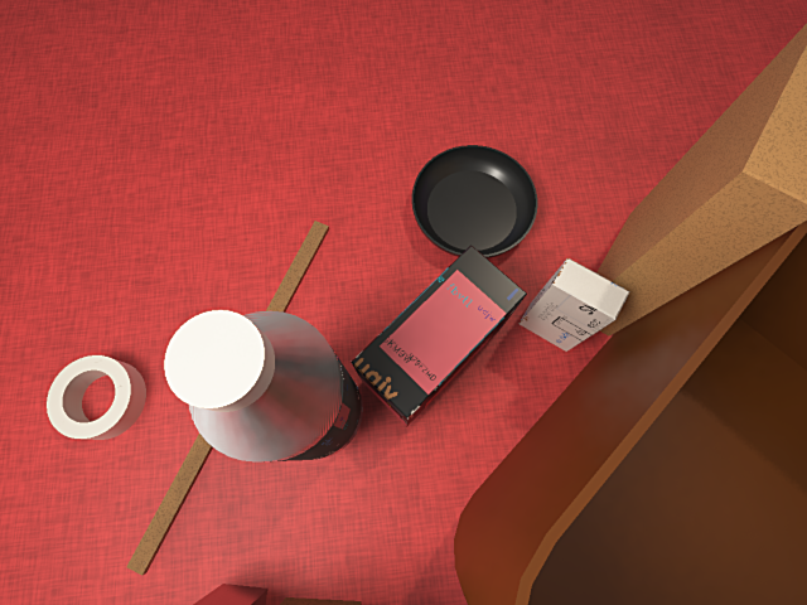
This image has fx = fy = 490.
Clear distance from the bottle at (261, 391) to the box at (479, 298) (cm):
0.4
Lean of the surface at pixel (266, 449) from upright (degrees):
27
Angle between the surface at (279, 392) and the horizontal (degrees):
63
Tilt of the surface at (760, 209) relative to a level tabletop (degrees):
90
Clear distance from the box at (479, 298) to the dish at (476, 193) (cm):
1.6
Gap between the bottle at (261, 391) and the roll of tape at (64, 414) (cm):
8.0
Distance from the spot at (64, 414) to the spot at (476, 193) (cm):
30.3
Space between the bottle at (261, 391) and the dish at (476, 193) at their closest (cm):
10.3
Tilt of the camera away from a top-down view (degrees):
17
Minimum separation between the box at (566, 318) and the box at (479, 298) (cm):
1.1
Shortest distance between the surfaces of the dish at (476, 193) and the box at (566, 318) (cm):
3.6
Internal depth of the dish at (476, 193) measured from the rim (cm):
1.5
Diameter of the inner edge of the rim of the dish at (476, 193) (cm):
8.5
